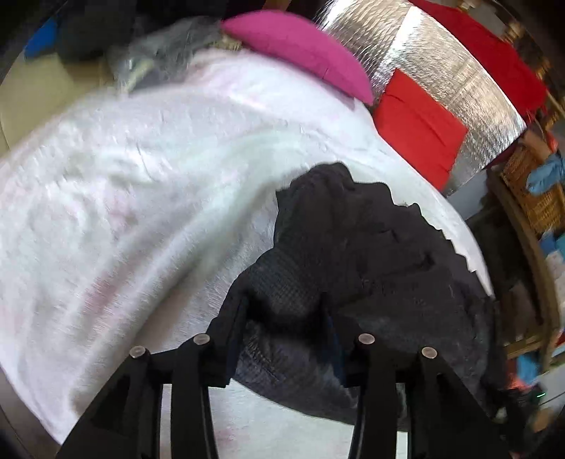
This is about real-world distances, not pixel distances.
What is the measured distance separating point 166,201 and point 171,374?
6.58 inches

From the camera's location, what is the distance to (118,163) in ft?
0.621

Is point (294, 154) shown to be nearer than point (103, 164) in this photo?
No

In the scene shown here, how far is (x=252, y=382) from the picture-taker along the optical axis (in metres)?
0.114

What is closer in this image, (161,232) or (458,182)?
(161,232)

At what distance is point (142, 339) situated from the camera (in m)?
0.126

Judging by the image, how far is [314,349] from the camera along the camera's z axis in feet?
0.374

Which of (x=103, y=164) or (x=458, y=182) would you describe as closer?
(x=103, y=164)

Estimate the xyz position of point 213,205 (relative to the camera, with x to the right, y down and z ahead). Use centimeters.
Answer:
(-6.5, -3.4, 19.8)

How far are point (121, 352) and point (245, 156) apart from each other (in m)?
0.250

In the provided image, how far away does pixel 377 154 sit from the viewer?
491 millimetres

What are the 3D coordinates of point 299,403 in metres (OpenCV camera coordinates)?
(0.012, 0.109, 0.116)

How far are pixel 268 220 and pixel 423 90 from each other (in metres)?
0.894

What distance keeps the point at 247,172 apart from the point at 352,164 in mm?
247

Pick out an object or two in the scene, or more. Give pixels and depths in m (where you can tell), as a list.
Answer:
- magenta pillow [300,49]
- white fluffy blanket [124,194]: 0.172 m

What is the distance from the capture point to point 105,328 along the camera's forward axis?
0.110m

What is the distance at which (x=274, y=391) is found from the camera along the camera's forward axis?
0.373 feet

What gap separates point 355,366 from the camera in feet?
0.218
